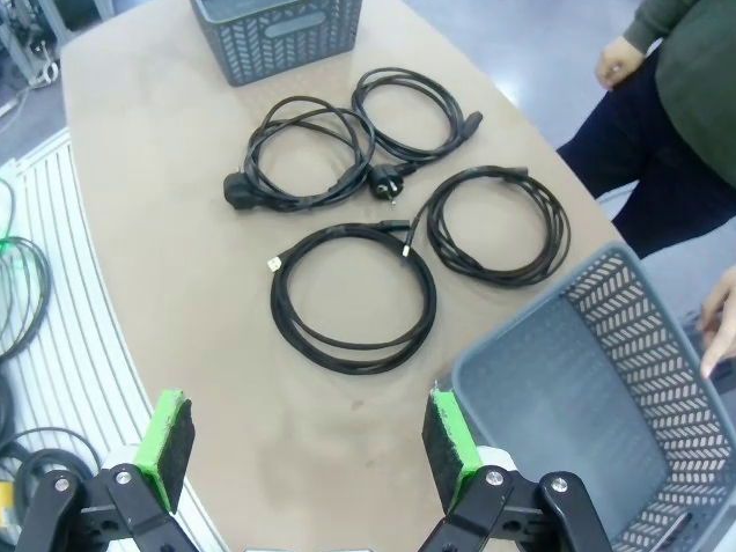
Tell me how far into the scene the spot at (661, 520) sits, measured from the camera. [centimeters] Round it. 32
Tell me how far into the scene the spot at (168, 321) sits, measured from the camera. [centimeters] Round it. 42
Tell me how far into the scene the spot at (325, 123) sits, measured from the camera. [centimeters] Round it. 52
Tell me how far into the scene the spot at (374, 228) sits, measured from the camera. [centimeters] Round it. 46
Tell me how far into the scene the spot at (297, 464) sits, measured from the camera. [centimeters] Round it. 38
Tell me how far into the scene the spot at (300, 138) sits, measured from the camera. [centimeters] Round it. 51
